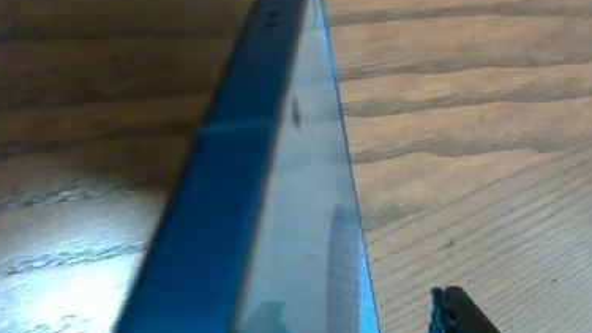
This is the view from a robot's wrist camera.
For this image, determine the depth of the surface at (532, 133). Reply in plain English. The range from the camera to the surface at (532, 133) is 183 millimeters.
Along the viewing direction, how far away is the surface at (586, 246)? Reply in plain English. The camera depth at the surface at (586, 246) is 217 millimeters.
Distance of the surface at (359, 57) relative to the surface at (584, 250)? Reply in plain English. The Euclidean distance from the surface at (584, 250) to the surface at (359, 57) measures 153 millimeters.
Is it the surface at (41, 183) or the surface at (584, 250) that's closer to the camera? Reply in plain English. Of the surface at (41, 183) and the surface at (584, 250), nearest the camera position is the surface at (41, 183).
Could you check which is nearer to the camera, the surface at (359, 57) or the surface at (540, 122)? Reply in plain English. Comparing the surface at (359, 57) with the surface at (540, 122), the nearer to the camera is the surface at (359, 57).
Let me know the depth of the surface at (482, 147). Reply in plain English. The surface at (482, 147) lies at roughly 171 millimeters from the camera.
